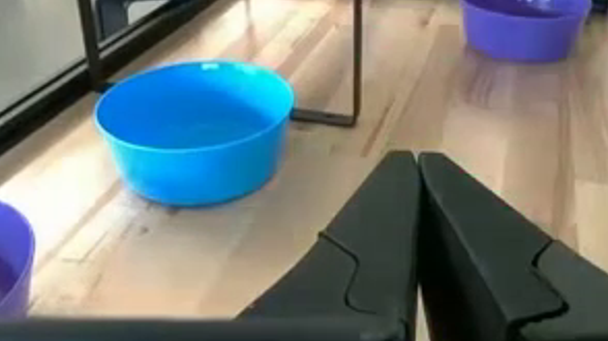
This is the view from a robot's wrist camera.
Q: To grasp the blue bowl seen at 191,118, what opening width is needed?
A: 10.7 cm
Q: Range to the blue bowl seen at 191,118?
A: 46.0 cm
